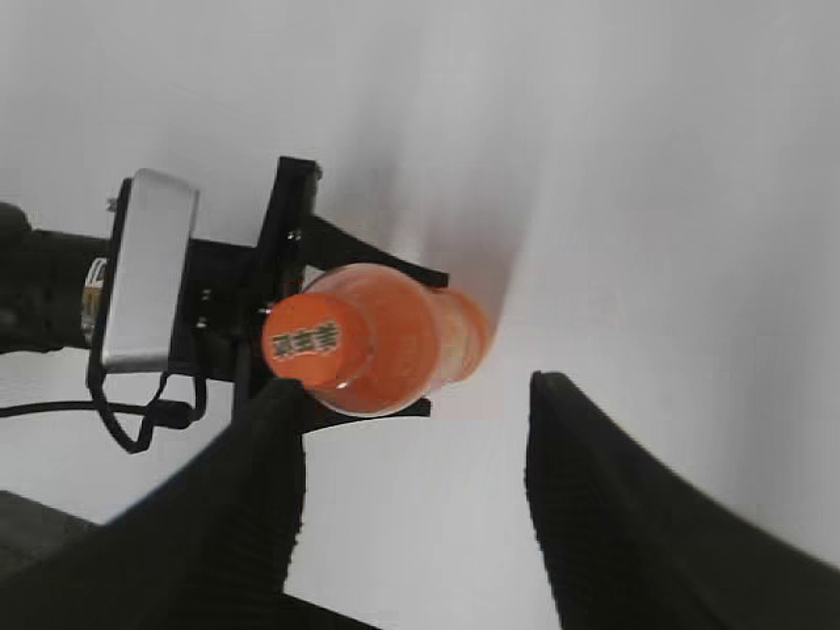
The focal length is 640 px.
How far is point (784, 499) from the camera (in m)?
0.38
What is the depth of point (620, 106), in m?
0.42
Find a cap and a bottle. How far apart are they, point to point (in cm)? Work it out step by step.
Cap: at (316, 337), depth ~ 19.7 cm
Bottle: at (372, 340), depth ~ 21.2 cm
Gap across the image ~ 1.6 cm
Depth gap = 21.2 - 19.7 = 1.5 cm
Straight-line distance = sqrt(gap across the image**2 + depth gap**2) = sqrt(1.6**2 + 1.5**2) = 2.2 cm
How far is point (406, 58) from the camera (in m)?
0.45
